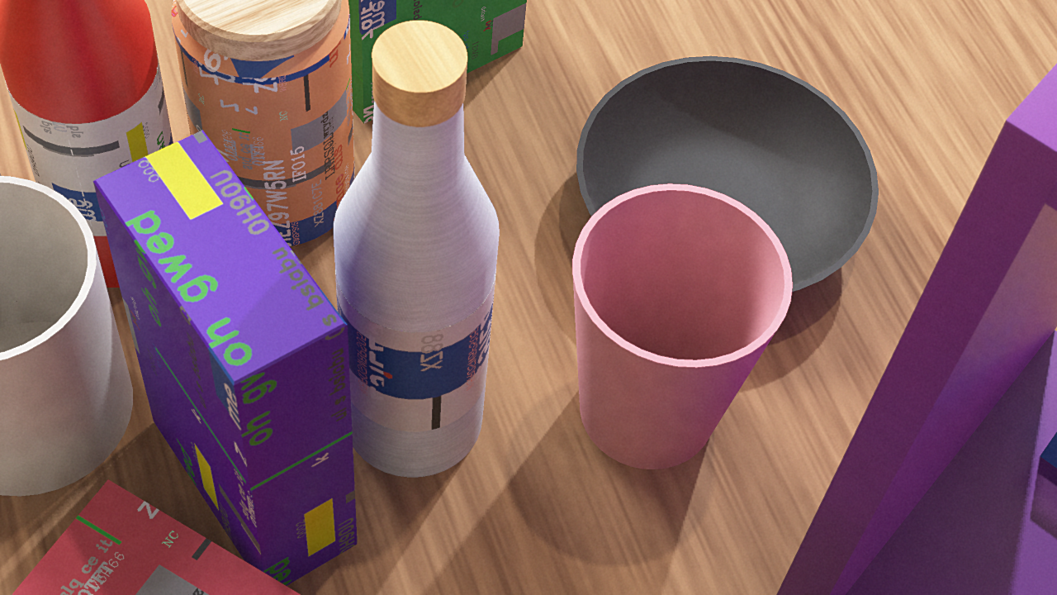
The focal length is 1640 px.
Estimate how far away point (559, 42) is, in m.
0.835
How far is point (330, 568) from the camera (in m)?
0.669
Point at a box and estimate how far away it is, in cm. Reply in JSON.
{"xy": [236, 355], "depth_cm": 52.5}
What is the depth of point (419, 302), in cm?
58.2
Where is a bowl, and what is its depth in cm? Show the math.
Location: (738, 152)
Opposite edges: (594, 108), (875, 214)
Size in the image = √((875 - 594)² + (214 - 108)²) = 300 px
Physical size ≈ 13.9 cm
Distance from the camera = focal length × physical size / size in the image = 1640 × 13.9 / 300 = 76.0 cm
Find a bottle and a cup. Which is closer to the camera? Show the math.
Bottle: pixel (416, 263), depth ≈ 57.0 cm
Cup: pixel (672, 305), depth ≈ 70.5 cm
Comparison: 57.0 < 70.5
Answer: bottle
